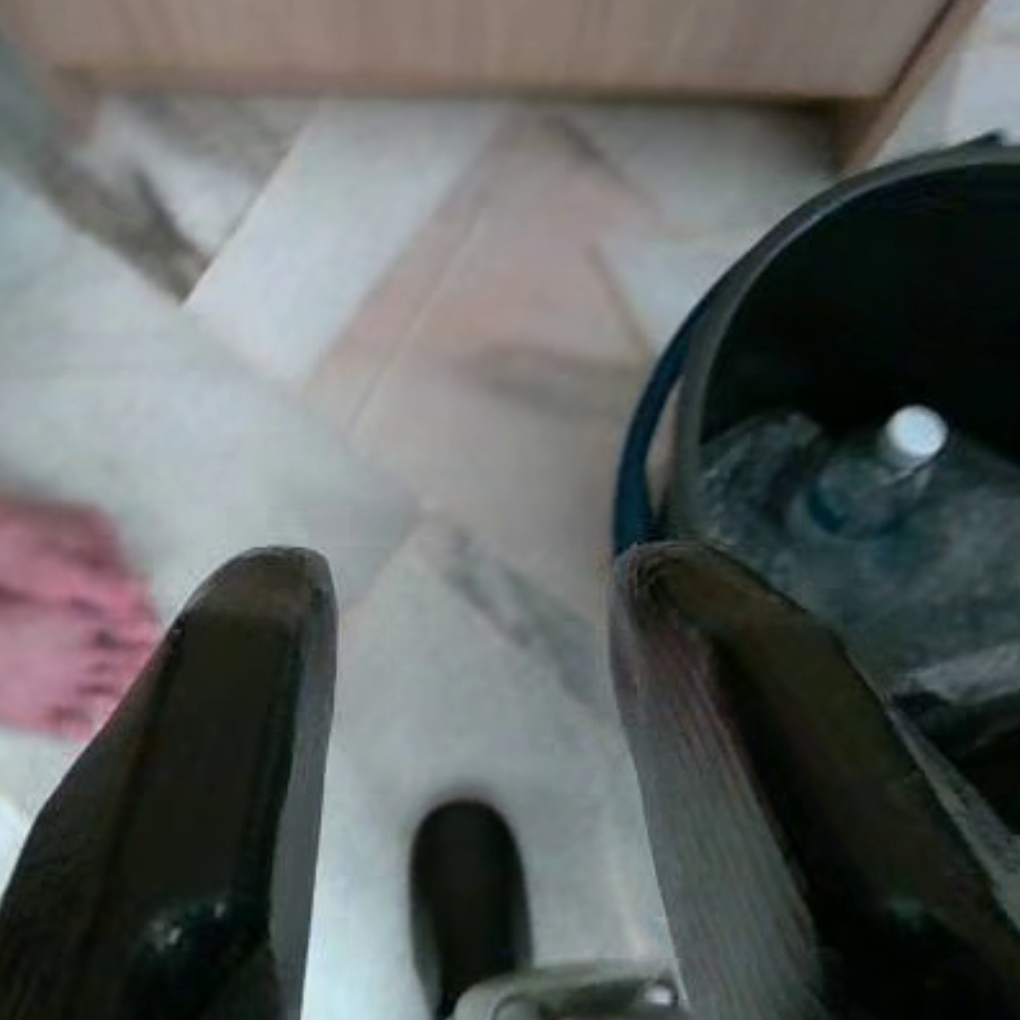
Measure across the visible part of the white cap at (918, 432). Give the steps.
Actual span ≈ 3.3 cm
Endpoints: (888, 462), (936, 415)
Span in the image = √((936 − 888)² + (462 − 415)²) = 67 px
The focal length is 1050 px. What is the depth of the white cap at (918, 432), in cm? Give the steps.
Distance = focal length × actual span ÷ span in the image = 1050 × 3.3 ÷ 67 = 51.7 cm
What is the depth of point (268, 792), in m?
0.063
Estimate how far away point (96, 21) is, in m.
0.636
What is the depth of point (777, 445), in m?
0.616
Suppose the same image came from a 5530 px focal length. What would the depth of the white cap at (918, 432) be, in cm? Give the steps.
Distance = focal length × actual span ÷ span in the image = 5530 × 3.3 ÷ 67 = 272.4 cm
